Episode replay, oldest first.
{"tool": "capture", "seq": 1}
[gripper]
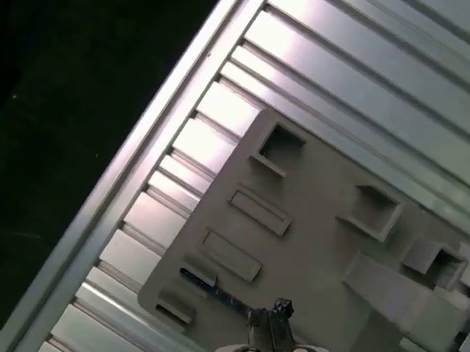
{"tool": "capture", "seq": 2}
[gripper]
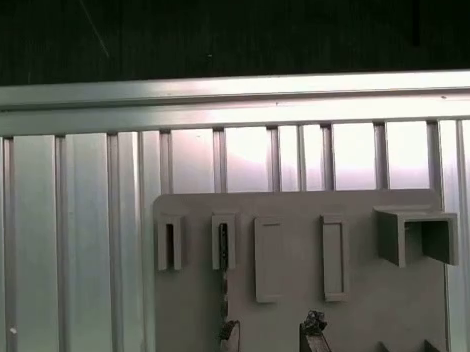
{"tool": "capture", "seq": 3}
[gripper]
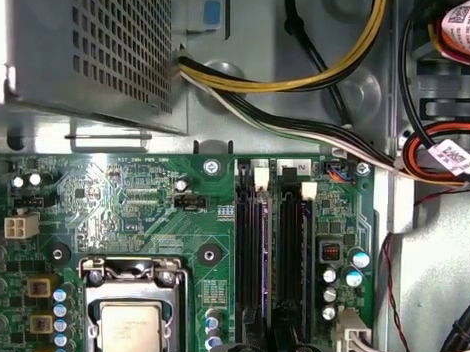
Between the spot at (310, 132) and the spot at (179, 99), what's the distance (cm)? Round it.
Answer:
6 centimetres.
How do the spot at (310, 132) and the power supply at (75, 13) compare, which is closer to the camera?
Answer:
The power supply at (75, 13).
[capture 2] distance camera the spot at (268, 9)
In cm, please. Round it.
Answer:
112 centimetres.
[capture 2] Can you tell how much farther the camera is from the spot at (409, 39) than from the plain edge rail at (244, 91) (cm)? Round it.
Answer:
82 centimetres.
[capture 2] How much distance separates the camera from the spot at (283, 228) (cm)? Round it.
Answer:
28 centimetres.
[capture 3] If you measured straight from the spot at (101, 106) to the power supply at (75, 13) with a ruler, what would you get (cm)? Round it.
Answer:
2 centimetres.
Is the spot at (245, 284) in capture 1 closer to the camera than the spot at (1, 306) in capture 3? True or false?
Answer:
False.
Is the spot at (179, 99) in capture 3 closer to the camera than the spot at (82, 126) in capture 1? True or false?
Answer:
True.
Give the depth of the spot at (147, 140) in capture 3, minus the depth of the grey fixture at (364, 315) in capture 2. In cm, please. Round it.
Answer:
-9 centimetres.
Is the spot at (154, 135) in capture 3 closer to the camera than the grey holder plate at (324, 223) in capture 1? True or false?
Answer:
True.
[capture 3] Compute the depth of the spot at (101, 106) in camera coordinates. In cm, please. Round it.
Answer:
8 centimetres.
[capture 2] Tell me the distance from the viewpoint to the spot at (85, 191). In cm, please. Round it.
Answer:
30 centimetres.
